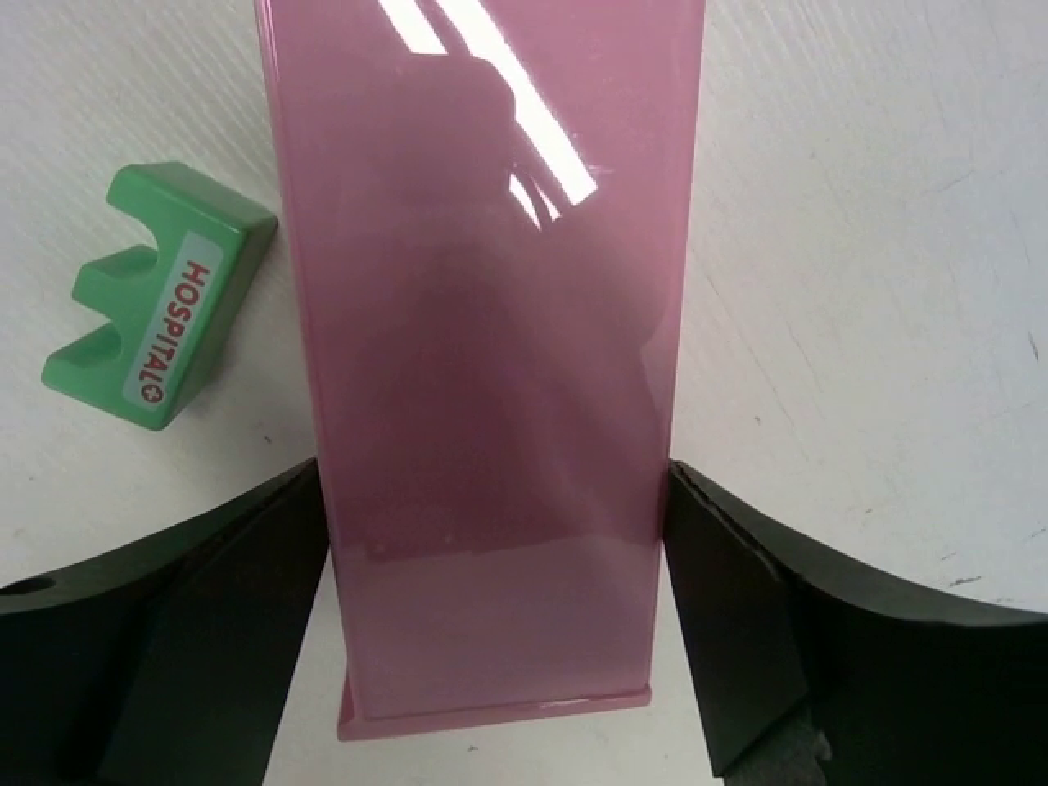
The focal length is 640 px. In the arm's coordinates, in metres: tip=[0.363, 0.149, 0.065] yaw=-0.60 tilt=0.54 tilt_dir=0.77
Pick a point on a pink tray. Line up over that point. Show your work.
Pink tray: pixel (485, 156)
Going straight down, the gripper lands at: (497, 473)
Offset right in the picture ~ -0.003 m
Offset up in the picture ~ 0.068 m
Picture right, in the arm's axes = (cos(yaw), sin(yaw)) = (cos(-0.60), sin(-0.60)) = (0.825, -0.565)
Picture up, in the arm's axes = (-sin(yaw), cos(yaw)) = (0.565, 0.825)
Move = offset right * picture right + offset up * picture up = -0.003 * (0.825, -0.565) + 0.068 * (0.565, 0.825) = (0.036, 0.058) m
Goal = tip + move = (0.363, 0.149) + (0.036, 0.058) = (0.399, 0.207) m
Distance to move = sqrt(0.036**2 + 0.058**2) = 0.068 m
Already lined up (within 0.02 m)? 0.068 >= 0.02, so no
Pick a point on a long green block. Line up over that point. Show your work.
Long green block: pixel (169, 302)
Going straight down, the gripper lands at: (497, 473)
Offset right in the picture ~ -0.077 m
Offset up in the picture ~ 0.036 m
Picture right, in the arm's axes = (cos(yaw), sin(yaw)) = (cos(-0.60), sin(-0.60)) = (0.825, -0.565)
Picture up, in the arm's axes = (-sin(yaw), cos(yaw)) = (0.565, 0.825)
Move = offset right * picture right + offset up * picture up = -0.077 * (0.825, -0.565) + 0.036 * (0.565, 0.825) = (-0.043, 0.073) m
Goal = tip + move = (0.363, 0.149) + (-0.043, 0.073) = (0.320, 0.222) m
Distance to move = sqrt((-0.043)**2 + 0.073**2) = 0.085 m
Already lined up (within 0.02 m)? 0.085 >= 0.02, so no
